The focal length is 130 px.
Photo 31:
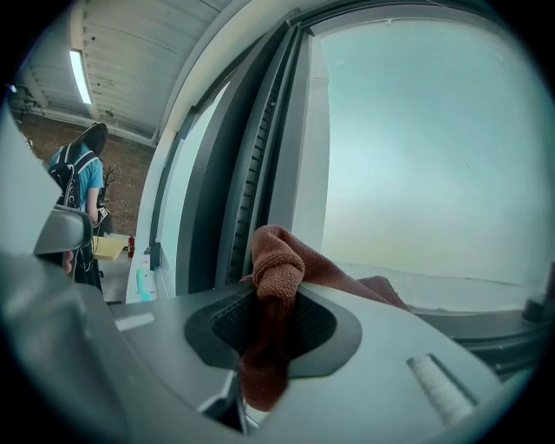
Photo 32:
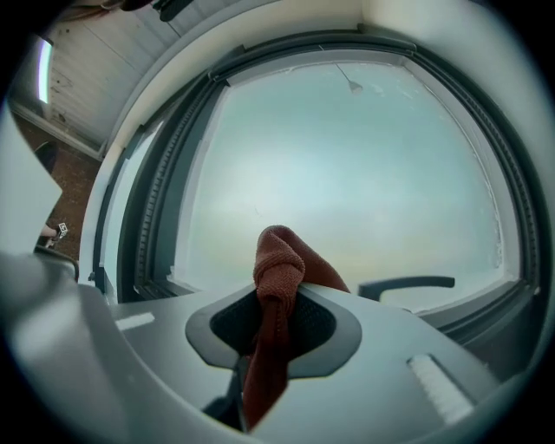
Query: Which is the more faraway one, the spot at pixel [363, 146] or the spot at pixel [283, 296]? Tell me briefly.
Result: The spot at pixel [363, 146] is further away.
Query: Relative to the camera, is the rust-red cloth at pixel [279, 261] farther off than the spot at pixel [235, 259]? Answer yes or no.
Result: No.
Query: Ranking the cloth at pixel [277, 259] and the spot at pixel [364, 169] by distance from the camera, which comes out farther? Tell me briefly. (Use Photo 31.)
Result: I think the spot at pixel [364, 169].
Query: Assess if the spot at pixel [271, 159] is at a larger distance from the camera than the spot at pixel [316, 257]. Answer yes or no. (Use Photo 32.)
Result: Yes.
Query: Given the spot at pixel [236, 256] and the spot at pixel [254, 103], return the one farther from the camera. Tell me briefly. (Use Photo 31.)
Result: That would be the spot at pixel [254, 103].
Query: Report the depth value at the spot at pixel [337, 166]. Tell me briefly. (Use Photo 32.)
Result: That's 19.7 cm.
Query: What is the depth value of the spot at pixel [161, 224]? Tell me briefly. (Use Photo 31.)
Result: About 126.6 cm.
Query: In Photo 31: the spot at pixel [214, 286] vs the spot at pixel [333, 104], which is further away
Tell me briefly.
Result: It's the spot at pixel [333, 104].
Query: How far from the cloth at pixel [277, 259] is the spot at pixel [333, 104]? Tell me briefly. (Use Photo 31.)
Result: It comes to 25.2 cm.
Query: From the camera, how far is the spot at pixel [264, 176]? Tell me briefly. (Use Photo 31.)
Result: That's 14.8 cm.
